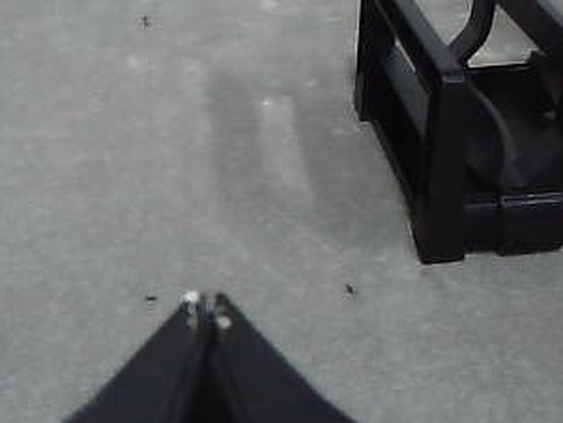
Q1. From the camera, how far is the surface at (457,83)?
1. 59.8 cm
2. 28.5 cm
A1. 2

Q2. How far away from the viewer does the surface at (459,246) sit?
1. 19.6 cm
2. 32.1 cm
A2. 2

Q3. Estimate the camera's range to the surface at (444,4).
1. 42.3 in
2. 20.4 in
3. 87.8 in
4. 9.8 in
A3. 2

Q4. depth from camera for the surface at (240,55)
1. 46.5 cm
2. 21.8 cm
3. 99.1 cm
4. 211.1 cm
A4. 1

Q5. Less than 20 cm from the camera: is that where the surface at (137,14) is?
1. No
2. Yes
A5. 1

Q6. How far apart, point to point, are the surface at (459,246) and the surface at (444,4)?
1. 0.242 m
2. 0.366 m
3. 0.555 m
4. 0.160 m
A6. 1

